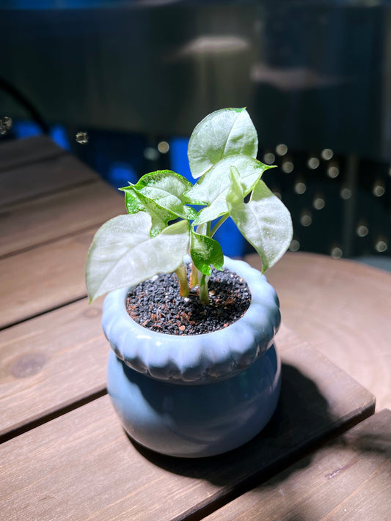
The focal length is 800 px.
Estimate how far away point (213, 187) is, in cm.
37.0
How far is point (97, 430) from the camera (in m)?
0.425
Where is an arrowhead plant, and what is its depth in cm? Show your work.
Location: (185, 224)
Opposite edges: (87, 289), (262, 163)
Apparent size = √((262 − 87)² + (289 − 163)²) = 216 px
Actual size ≈ 9.9 cm
Depth = focal length × actual size / apparent size = 800 × 9.9 / 216 = 36.7 cm
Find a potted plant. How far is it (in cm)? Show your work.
Location: (194, 296)
Opposite edges: (180, 454), (212, 114)
Apparent size = √((212 − 180)² + (454 − 114)²) = 342 px
Actual size ≈ 16.4 cm
Depth = focal length × actual size / apparent size = 800 × 16.4 / 342 = 38.4 cm
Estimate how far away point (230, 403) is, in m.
0.384
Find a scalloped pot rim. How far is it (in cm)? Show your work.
Location: (196, 348)
Opposite edges: (114, 349), (279, 323)
Apparent size = √((279 − 114)² + (349 − 323)²) = 167 px
Actual size ≈ 7.9 cm
Depth = focal length × actual size / apparent size = 800 × 7.9 / 167 = 37.8 cm
